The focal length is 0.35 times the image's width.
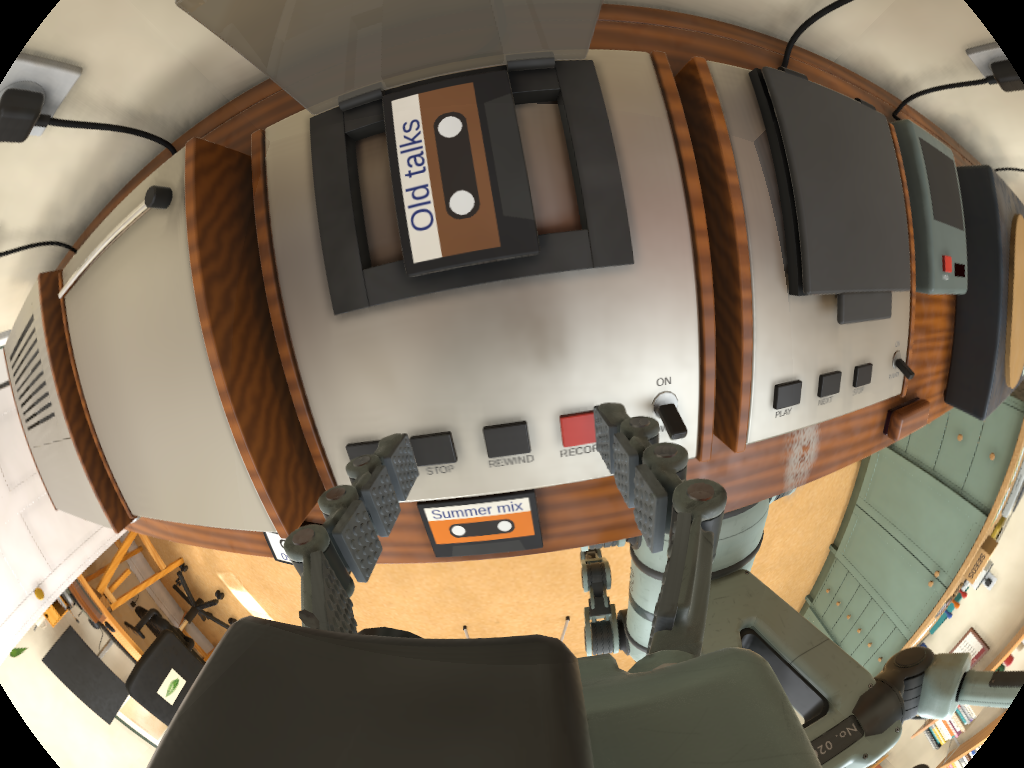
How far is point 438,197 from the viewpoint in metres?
0.15

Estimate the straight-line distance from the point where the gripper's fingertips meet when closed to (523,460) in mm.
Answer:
72

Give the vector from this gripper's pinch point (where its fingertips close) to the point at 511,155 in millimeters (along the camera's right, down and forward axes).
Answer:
(4, -135, -5)

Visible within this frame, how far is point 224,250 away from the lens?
0.514ft

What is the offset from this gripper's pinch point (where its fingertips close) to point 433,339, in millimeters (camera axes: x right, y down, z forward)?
(-39, -55, 47)

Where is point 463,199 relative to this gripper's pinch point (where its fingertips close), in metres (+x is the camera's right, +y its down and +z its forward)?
(-0.018, -0.114, 0.001)

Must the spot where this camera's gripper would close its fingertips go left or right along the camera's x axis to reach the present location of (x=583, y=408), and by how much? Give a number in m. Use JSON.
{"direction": "right", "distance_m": 0.046}

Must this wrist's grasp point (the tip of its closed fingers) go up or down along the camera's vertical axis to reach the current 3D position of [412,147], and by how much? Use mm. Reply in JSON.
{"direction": "up", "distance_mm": 142}

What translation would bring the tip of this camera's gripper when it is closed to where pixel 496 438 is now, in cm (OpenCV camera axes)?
(-0.5, 0.2, 5.8)

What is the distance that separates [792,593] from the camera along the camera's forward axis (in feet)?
4.78

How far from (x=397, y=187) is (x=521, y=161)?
0.06 meters

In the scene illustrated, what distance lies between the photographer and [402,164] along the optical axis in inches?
5.59

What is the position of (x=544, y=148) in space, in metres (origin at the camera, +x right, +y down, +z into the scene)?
(0.017, -0.126, 0.163)

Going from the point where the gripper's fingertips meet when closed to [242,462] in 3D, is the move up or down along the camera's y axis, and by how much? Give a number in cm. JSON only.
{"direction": "down", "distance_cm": 1.9}

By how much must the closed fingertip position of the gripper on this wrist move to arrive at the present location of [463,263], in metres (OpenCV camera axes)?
(-0.018, -0.085, 0.010)

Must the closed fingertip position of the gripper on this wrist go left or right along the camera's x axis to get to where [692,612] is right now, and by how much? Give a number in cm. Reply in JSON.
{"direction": "right", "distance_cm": 3.9}

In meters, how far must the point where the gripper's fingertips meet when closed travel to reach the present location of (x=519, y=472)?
0.08

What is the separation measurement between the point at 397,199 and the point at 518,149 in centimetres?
6.1

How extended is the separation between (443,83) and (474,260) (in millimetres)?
96

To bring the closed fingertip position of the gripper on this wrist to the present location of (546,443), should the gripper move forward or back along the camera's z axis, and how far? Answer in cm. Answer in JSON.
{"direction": "forward", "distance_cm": 6.5}
